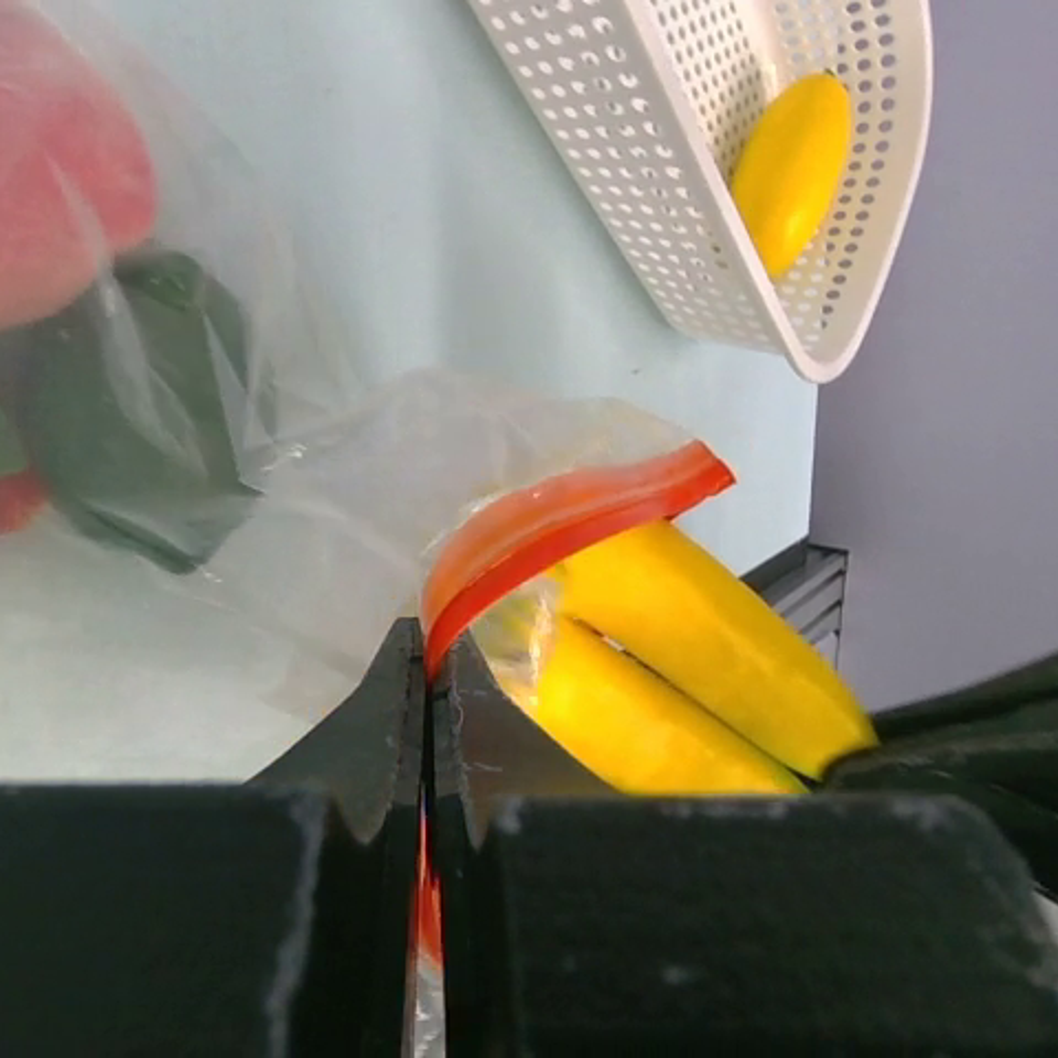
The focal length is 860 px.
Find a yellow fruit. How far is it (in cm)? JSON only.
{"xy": [796, 148], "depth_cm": 47.2}
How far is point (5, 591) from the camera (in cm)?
25.6
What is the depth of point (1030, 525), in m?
0.666
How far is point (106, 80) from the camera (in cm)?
24.5
